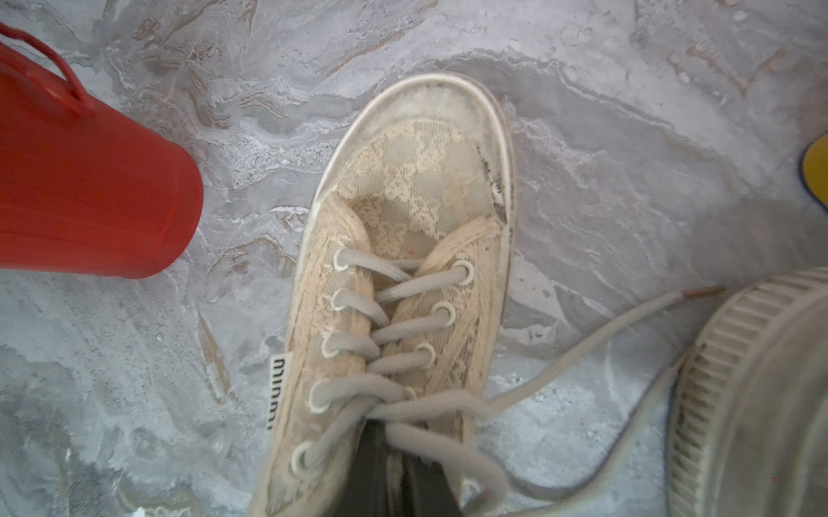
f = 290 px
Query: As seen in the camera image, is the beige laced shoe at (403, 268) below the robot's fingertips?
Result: no
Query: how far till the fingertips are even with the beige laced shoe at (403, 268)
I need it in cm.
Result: 3.1 cm
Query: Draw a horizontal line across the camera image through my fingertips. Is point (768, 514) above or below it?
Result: below
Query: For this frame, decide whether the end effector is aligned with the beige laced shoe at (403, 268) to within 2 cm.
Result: no
